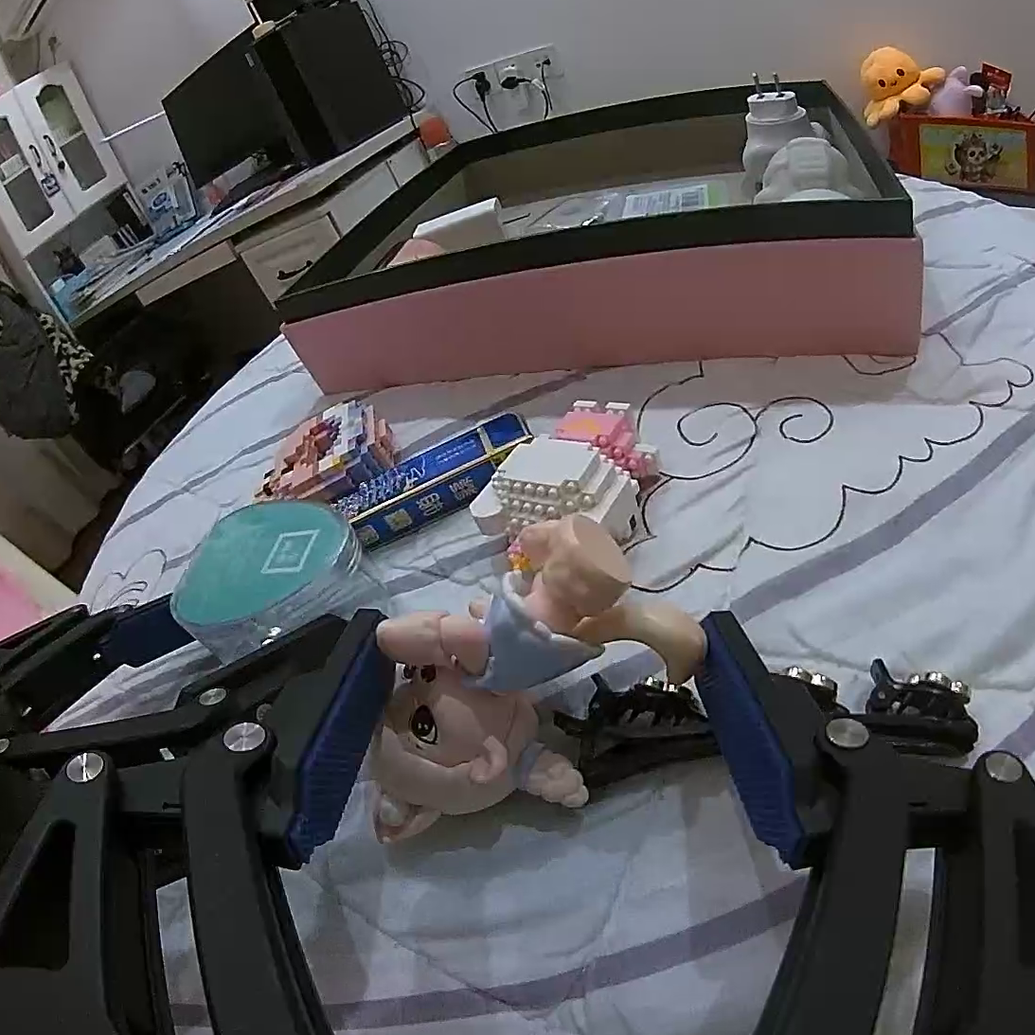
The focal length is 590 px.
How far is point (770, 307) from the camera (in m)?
0.176
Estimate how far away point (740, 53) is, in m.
0.948
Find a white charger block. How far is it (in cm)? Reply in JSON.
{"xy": [475, 226], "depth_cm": 28.1}
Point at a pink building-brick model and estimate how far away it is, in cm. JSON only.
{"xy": [607, 427], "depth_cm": 16.7}
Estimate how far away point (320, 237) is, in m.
1.027
